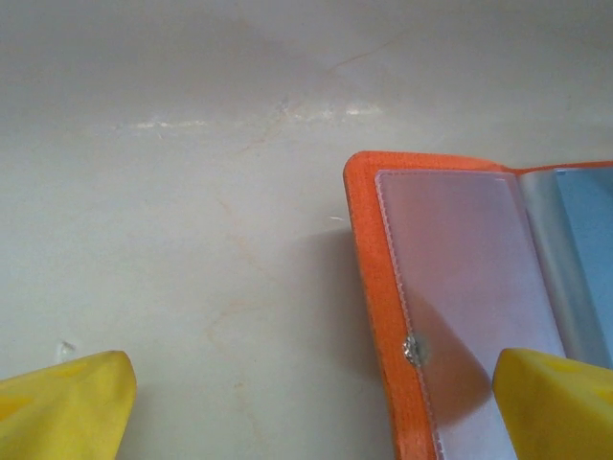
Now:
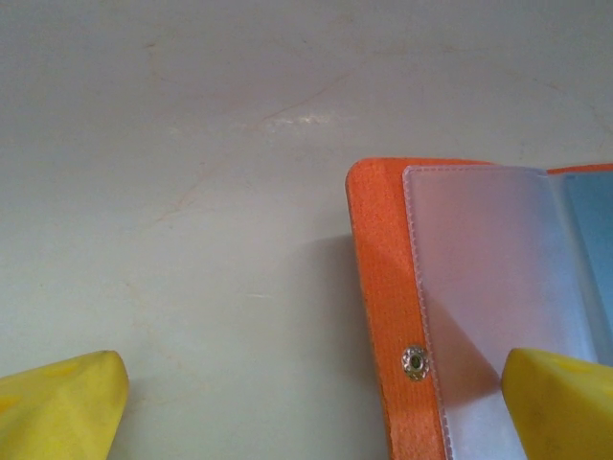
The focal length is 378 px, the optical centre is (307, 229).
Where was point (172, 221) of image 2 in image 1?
[259, 149]
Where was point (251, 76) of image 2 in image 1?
[325, 25]
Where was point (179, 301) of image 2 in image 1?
[266, 219]
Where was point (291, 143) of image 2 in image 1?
[363, 86]
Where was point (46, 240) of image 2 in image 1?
[147, 160]
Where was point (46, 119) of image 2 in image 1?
[144, 55]
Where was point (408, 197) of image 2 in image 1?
moved
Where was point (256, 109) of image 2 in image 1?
[330, 55]
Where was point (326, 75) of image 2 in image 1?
[392, 28]
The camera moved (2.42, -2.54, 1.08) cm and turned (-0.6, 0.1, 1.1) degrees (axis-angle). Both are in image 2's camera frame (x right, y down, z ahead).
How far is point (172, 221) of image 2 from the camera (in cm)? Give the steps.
Same point in image 1: (259, 149)
Lens distortion: small
Corrected for the turn = (259, 149) rotated by (0.6, -0.1, -1.1) degrees = (257, 146)
Shift in x = 257 - 172 = 85 px
Pixels from centre = 257 - 307 = -50 px
Depth = (focal length * move right - pixels from centre * move ahead) / shift = (378 * 2.42 - (-50) * 1.08) / 85 = (914.76 - (-54)) / 85 = 968.76 / 85 = 11.4 cm
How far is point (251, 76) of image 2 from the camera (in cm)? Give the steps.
Same point in image 1: (325, 25)
Lens distortion: small
Corrected for the turn = (325, 25) rotated by (0.6, -0.1, -1.1) degrees = (320, 20)
Shift in x = 320 - 251 = 69 px
Pixels from centre = 320 - 307 = 13 px
Depth = (focal length * move right - pixels from centre * move ahead) / shift = (378 * 2.42 - 13 * 1.08) / 69 = (914.76 - 14.04) / 69 = 900.72 / 69 = 13.1 cm
